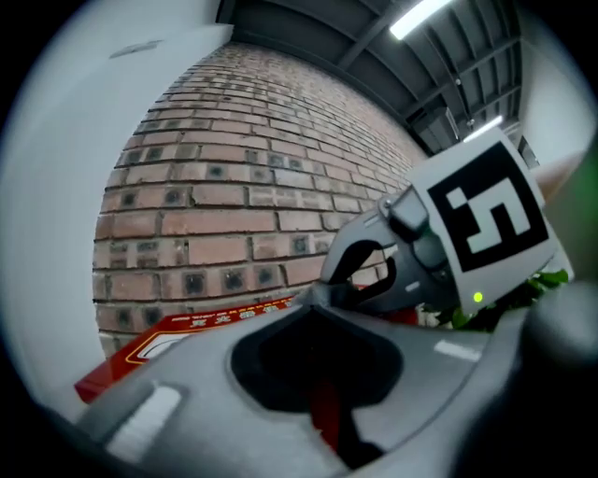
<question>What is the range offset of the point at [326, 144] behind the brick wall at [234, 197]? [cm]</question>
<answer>20.2</answer>
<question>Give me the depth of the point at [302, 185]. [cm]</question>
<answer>37.3</answer>
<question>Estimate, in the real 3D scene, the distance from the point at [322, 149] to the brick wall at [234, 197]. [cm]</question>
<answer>36.6</answer>
